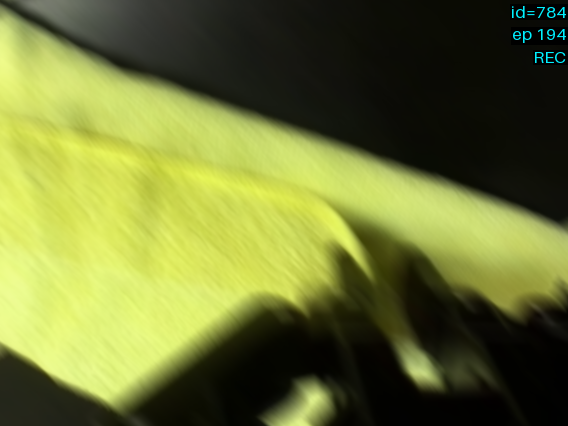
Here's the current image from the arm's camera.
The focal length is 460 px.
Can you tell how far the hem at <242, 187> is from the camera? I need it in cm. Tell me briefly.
17.3 cm from the camera.

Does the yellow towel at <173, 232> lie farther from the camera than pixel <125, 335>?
No.

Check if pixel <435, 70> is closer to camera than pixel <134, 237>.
Yes.

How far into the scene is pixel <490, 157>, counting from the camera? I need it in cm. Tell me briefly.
Depth: 16.4 cm.

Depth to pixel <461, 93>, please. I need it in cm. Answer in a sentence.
It's 15.6 cm away.

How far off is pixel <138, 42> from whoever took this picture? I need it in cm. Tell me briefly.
Estimated at 16.9 cm.

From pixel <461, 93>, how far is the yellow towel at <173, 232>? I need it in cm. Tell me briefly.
Looks like 11.8 cm.

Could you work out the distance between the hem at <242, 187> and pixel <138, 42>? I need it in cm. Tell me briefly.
About 6.4 cm, straight-line.

